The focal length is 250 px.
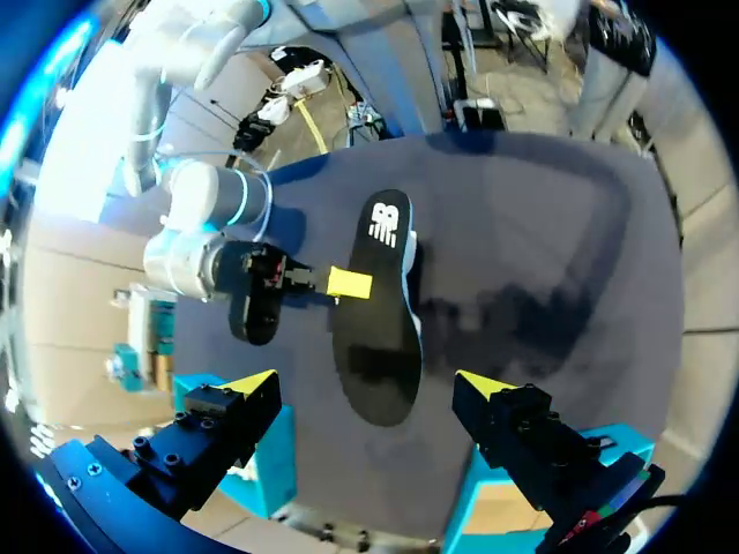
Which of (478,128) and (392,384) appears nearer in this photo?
(392,384)

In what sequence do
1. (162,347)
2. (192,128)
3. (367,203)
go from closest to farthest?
1. (367,203)
2. (162,347)
3. (192,128)

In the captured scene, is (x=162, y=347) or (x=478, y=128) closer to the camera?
(x=478, y=128)

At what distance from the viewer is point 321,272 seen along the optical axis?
0.229 metres

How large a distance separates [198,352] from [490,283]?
88.4cm

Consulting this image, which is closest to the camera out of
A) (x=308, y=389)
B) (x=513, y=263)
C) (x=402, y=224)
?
(x=402, y=224)

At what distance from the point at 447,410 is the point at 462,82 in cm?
150.0

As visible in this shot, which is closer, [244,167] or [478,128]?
[478,128]

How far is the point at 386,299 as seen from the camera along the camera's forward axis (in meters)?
0.228

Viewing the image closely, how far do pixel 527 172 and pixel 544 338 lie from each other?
33.3 cm

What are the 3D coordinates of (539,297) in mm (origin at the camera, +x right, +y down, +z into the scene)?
(309, 26, 360)

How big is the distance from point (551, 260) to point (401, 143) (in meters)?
0.414

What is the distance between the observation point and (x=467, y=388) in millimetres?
87

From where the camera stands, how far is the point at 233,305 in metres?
0.235

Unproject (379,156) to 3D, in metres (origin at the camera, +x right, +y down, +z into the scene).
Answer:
(0.027, -0.297, 0.521)

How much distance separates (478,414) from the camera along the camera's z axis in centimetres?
7.6

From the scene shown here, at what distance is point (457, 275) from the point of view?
1.388ft

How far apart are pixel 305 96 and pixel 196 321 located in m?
2.272

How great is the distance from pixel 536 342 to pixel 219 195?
0.570m

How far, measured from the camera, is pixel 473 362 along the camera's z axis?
0.388 metres

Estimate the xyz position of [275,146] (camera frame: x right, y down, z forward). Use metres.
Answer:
(-0.837, -1.240, 1.852)

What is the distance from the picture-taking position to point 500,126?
2.639ft

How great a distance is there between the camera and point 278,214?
0.607 metres
